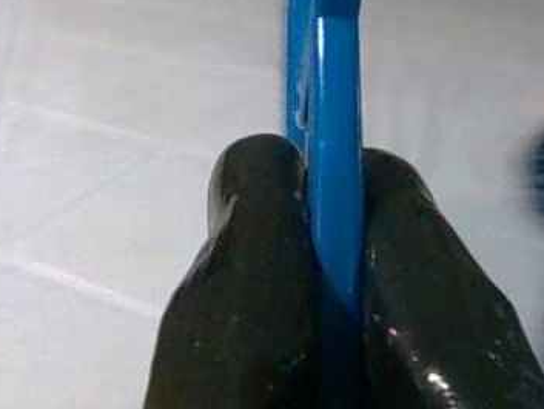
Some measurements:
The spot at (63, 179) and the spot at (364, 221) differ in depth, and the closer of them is the spot at (364, 221).
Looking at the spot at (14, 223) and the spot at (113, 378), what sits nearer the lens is the spot at (113, 378).
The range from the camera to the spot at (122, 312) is two hundred fifty-five millimetres.
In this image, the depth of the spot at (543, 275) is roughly two hundred seventy-six millimetres.
